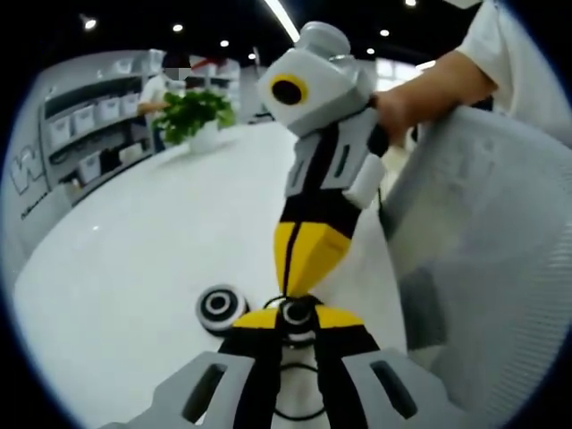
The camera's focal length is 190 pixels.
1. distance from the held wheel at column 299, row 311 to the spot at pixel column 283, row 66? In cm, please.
around 16.9 cm
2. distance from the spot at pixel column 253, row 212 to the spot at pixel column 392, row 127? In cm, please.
around 21.2 cm
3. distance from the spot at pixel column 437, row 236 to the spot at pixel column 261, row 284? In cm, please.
around 19.3 cm
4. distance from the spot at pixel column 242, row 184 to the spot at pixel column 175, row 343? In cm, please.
around 30.9 cm
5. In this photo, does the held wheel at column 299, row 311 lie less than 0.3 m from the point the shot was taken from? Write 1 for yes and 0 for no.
1
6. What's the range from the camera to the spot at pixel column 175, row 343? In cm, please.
around 11.1 cm
